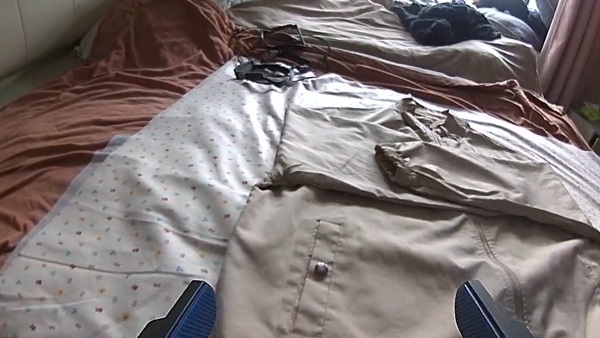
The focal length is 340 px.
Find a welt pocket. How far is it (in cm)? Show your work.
Location: (312, 261)
Endpoints: (289, 273), (331, 281)
Span in pixels = sqrt((331 - 289)^2 + (281 - 273)^2) = 43 px
Actual span: about 4.3 cm
Depth = focal length * actual span / span in pixels = 340 * 4.3 / 43 = 34.0 cm
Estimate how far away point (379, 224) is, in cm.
44.2
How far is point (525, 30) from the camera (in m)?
1.61
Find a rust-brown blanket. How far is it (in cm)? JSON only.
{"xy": [132, 81], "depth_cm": 65.2}
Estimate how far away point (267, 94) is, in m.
0.74
